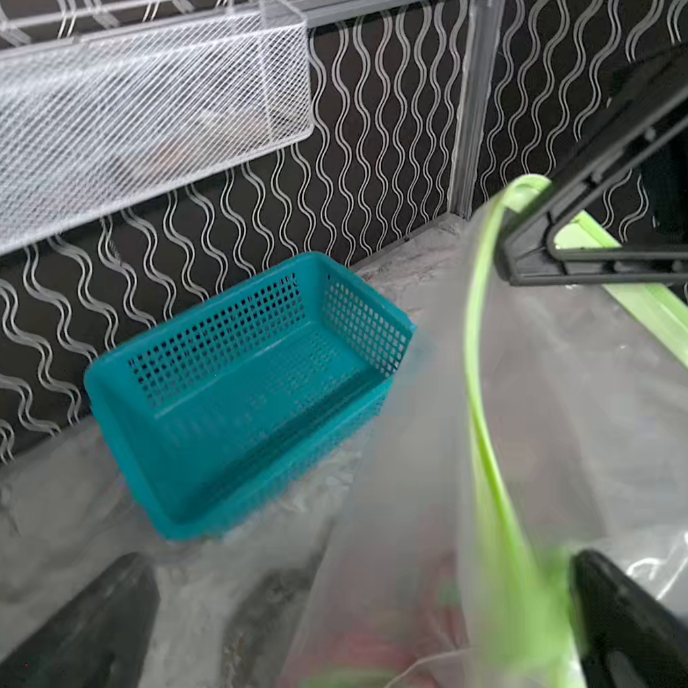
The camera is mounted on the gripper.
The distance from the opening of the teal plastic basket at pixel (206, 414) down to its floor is 10.3 cm.
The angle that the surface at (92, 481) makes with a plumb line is 90 degrees.
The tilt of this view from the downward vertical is 44 degrees.
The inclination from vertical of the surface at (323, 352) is 89 degrees.
